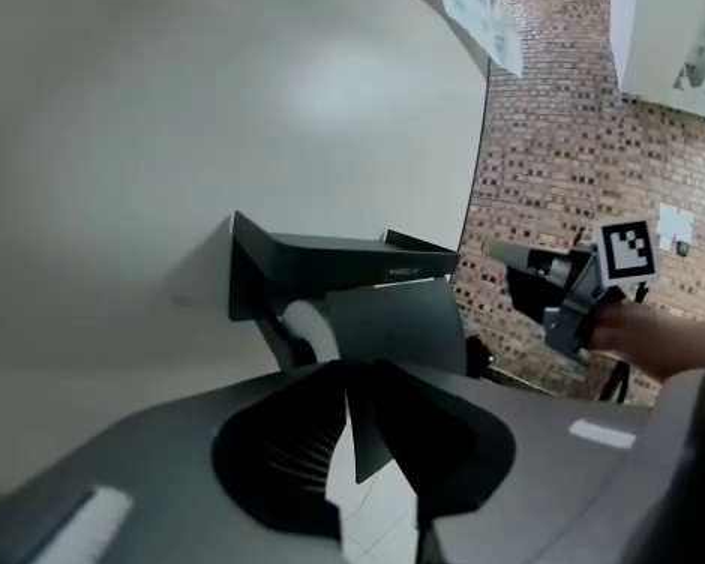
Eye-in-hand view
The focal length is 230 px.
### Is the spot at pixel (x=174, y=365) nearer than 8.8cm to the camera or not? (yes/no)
No

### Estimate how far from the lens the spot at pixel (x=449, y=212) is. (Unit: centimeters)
36.0cm

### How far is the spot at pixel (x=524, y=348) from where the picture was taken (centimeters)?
160.8cm

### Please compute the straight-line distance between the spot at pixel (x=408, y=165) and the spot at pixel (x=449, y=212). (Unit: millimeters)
140mm

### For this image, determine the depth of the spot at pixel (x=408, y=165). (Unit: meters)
0.262m

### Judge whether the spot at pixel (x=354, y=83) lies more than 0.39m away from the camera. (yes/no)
No

